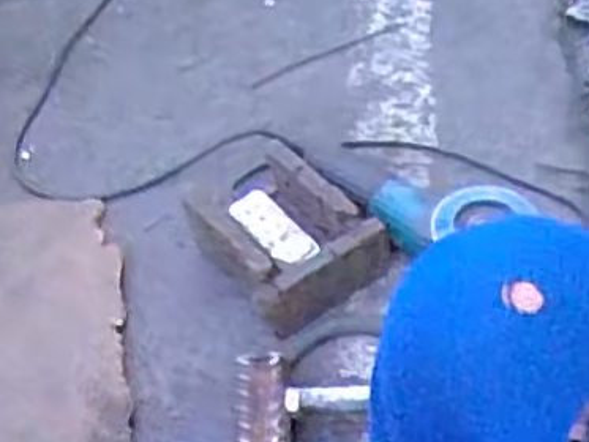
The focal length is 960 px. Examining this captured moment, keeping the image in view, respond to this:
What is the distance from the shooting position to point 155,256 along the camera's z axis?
0.953m

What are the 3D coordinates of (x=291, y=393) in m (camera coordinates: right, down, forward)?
(-0.003, 0.146, 0.808)

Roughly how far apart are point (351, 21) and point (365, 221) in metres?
0.349

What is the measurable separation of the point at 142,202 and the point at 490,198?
1.160 ft

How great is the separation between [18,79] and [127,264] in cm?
32.4

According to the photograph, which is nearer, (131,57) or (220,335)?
(220,335)

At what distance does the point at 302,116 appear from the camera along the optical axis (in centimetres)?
104.2

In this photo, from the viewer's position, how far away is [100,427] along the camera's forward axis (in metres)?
0.829

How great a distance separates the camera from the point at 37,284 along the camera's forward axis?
3.065 ft

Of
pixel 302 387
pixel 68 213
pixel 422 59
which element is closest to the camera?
pixel 302 387

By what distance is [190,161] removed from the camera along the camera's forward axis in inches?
40.32

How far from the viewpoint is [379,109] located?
104.9 centimetres

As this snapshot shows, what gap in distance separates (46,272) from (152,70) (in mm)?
284

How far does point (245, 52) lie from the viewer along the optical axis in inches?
43.50

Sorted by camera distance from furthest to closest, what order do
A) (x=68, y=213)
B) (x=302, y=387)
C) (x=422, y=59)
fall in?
(x=422, y=59), (x=68, y=213), (x=302, y=387)

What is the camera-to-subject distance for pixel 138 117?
42.27 inches

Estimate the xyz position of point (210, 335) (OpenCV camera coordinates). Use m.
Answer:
(-0.078, 0.107, 0.891)

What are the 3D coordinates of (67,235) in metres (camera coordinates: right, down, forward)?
(-0.230, 0.015, 0.970)

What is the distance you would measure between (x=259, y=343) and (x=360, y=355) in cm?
9.3

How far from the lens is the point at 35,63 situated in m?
1.147

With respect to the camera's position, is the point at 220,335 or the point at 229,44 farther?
the point at 229,44

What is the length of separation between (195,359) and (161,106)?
33.0 cm

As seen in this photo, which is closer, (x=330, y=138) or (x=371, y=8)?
(x=330, y=138)
